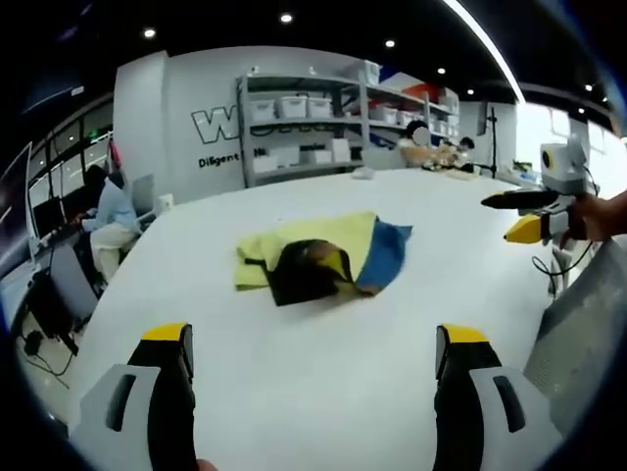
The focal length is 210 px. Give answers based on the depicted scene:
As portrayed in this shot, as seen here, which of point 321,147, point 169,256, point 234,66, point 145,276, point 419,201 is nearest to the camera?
point 145,276

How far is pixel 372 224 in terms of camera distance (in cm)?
42.8

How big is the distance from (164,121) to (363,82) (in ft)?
8.25

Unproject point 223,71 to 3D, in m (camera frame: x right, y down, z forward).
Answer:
(-1.211, -2.111, 1.856)

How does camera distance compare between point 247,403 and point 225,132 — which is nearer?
point 247,403

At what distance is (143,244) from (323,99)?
2.32 metres

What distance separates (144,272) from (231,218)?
326 millimetres

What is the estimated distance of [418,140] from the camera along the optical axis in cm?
154.6

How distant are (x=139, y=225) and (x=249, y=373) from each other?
1929 mm

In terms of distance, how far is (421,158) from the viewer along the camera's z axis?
59.01 inches

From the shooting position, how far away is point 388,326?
0.21 metres

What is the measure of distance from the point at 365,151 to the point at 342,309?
4.569 feet

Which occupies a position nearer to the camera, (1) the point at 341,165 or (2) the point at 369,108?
(1) the point at 341,165

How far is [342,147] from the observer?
2455mm

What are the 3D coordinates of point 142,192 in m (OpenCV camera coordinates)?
(-1.714, -0.413, 1.469)

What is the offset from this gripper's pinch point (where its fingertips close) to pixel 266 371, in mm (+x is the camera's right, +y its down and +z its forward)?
(-48, 84, 46)

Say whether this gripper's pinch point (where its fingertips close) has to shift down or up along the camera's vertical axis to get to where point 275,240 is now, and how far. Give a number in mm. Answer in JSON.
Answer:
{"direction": "up", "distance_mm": 40}

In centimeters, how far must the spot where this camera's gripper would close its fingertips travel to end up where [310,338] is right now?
10.6

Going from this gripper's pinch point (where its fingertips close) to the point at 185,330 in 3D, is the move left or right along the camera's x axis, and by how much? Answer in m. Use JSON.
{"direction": "left", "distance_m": 0.064}

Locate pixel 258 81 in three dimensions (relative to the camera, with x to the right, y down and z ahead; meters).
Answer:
(-0.667, -1.712, 1.801)

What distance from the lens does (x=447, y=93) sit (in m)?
3.29

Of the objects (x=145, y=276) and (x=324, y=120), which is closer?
(x=145, y=276)

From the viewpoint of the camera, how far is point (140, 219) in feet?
4.37

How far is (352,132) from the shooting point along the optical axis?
2.95 metres

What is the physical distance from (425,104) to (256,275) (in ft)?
12.77

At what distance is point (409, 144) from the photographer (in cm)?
154.3

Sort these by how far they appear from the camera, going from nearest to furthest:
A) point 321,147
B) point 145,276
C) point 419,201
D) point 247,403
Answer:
point 247,403
point 145,276
point 419,201
point 321,147
